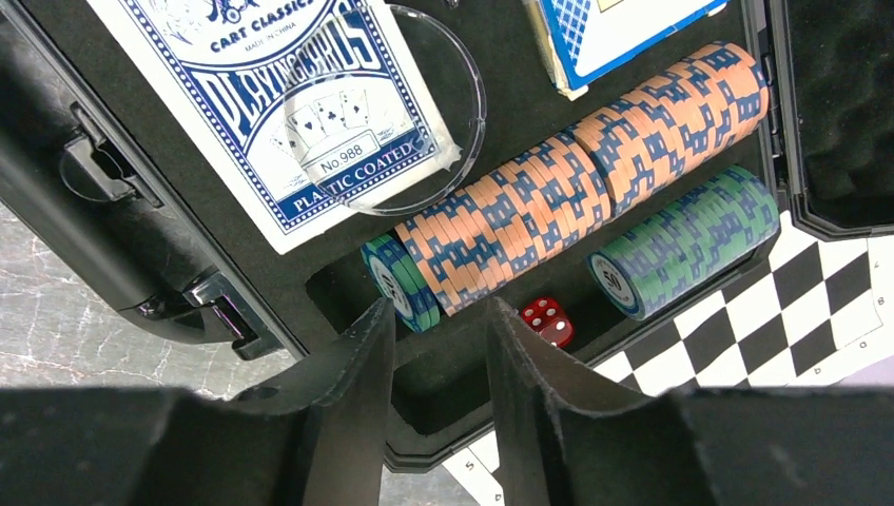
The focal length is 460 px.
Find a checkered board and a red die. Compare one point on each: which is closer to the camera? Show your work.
Checkered board: at (822, 295), depth ~ 31.4 cm
Red die: at (547, 319), depth ~ 20.1 cm
Compare the depths: 20.1 < 31.4
Closer to the camera: red die
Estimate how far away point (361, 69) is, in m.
0.127
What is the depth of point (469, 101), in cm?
14.0
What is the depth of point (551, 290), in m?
0.212
